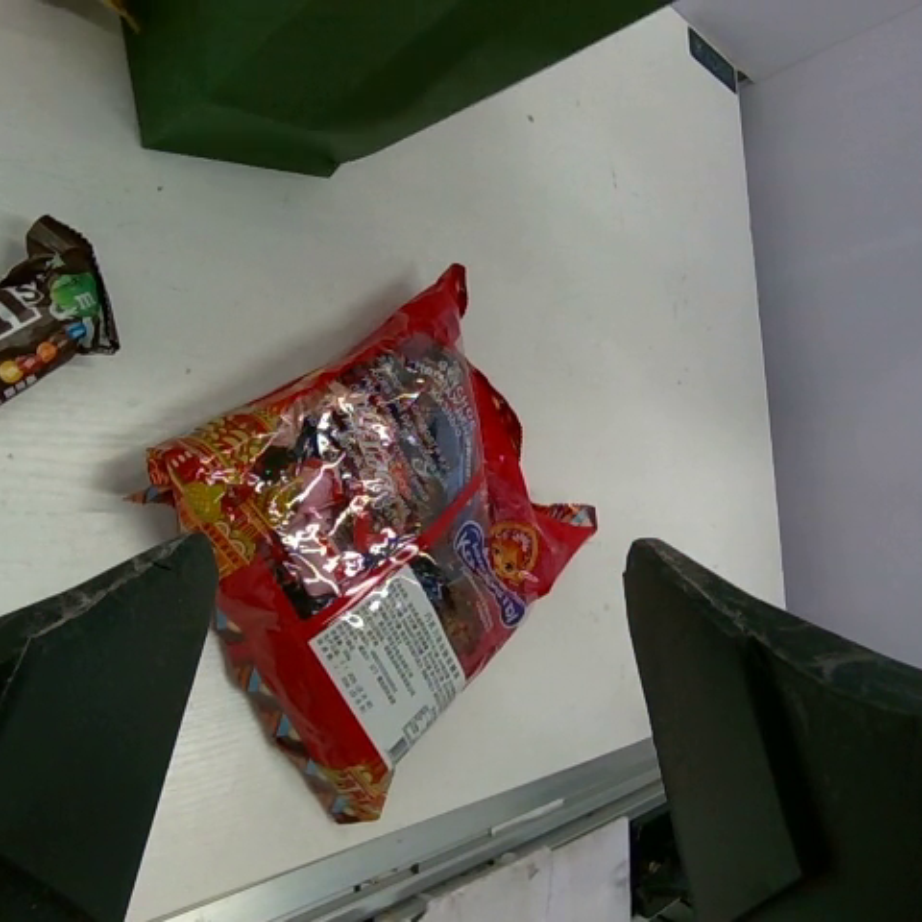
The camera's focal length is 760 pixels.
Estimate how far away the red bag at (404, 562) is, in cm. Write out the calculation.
Real size ≈ 17.7 cm
Edge pixels: (295, 383), (473, 676)
Size in the image = sqrt((473 - 295)^2 + (676 - 383)^2) = 343 px
Depth = focal length * real size / size in the image = 760 * 17.7 / 343 = 39.2 cm
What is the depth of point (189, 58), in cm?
31.8
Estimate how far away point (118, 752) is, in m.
0.108
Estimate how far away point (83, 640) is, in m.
0.098
